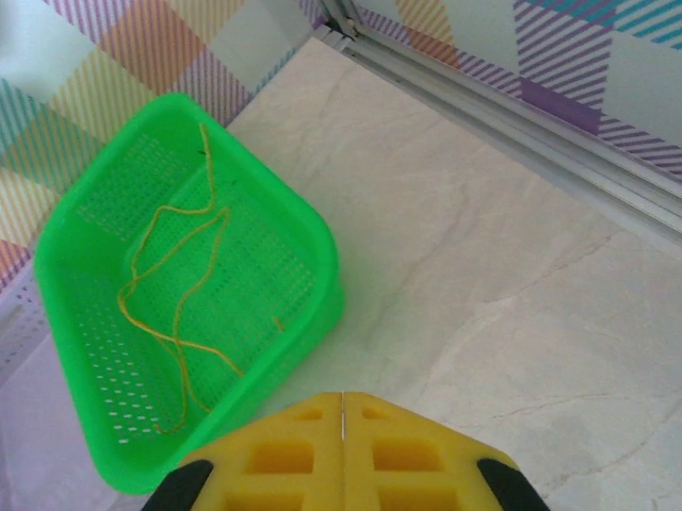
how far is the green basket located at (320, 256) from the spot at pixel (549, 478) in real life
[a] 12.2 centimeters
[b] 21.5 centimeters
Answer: [b]
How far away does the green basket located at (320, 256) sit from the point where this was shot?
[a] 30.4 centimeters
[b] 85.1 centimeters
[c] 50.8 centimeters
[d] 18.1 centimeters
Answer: [a]
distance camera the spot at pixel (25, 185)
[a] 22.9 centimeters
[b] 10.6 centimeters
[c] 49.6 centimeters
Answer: [c]
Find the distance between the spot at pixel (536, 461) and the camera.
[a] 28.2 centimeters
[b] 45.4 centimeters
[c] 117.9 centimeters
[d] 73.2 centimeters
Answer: [a]
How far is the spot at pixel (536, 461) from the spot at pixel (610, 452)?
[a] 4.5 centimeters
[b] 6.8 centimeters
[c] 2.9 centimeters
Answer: [a]
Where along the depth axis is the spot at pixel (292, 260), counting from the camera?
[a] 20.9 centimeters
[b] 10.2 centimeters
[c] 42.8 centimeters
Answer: [c]
